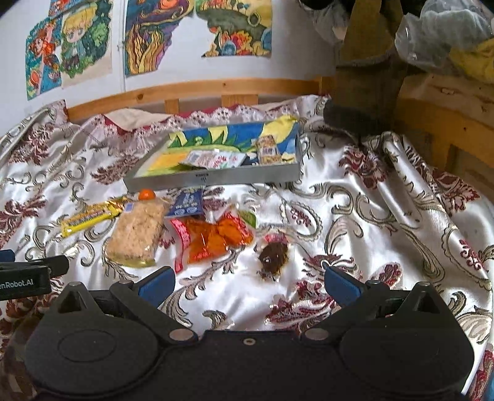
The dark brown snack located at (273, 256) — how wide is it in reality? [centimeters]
2.9 cm
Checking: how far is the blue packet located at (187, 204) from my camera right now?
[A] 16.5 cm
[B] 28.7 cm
B
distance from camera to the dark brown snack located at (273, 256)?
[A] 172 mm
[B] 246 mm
B
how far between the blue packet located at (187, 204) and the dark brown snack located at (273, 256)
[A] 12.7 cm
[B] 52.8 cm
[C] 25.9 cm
A
